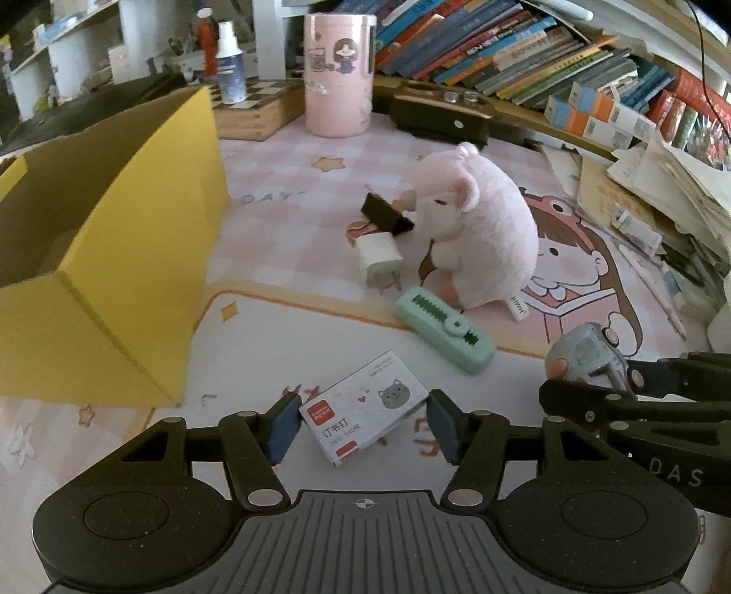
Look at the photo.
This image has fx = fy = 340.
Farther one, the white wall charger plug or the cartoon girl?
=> cartoon girl
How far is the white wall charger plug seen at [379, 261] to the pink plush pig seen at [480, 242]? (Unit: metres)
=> 0.066
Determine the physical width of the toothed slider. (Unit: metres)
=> 0.027
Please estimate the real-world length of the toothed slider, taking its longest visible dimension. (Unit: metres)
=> 0.070
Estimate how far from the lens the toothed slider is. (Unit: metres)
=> 0.199
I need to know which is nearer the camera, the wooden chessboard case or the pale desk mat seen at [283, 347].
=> pale desk mat
